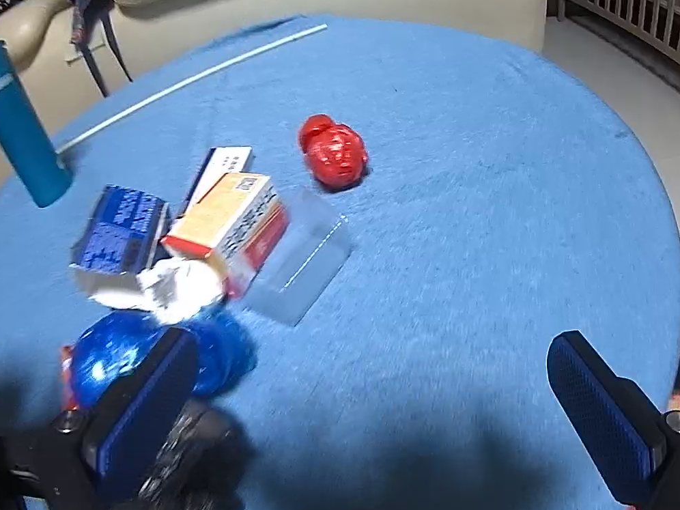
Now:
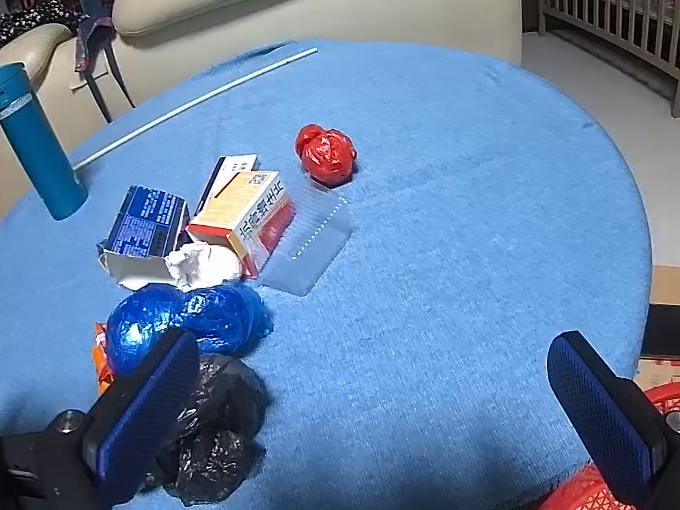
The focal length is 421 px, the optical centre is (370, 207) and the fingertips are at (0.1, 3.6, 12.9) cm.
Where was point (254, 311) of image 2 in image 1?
[233, 349]
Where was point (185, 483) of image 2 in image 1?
out of view
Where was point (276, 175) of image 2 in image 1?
[268, 179]
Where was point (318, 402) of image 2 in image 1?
[304, 457]
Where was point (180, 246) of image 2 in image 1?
[155, 262]
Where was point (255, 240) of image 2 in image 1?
[240, 258]
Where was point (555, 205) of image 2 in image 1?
[584, 232]
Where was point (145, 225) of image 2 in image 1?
[119, 234]
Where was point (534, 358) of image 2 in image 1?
[551, 421]
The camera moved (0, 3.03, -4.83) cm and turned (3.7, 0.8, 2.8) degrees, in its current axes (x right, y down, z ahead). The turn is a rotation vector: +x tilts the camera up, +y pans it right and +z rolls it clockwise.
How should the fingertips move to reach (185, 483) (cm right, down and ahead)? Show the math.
In image 1: out of view, so can't triangulate
Estimated depth ≈ 16.9 cm
Right of the camera ≈ -9.7 cm
Down from the camera ≈ 14.5 cm
From the fingertips = (right, down, depth) - fingertips = (-9.7, 14.5, 16.9) - (0.1, 3.6, 12.9) = (-9.8, 10.9, 4.0) cm
Between the fingers? no
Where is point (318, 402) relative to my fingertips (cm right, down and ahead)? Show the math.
In image 1: (304, 457)
Lens distortion: too large to triangulate
Estimated depth ≈ 23.4 cm
Right of the camera ≈ -3.1 cm
Down from the camera ≈ 11.8 cm
From the fingertips = (right, down, depth) - fingertips = (-3.1, 11.8, 23.4) - (0.1, 3.6, 12.9) = (-3.2, 8.2, 10.5) cm
Between the fingers? no
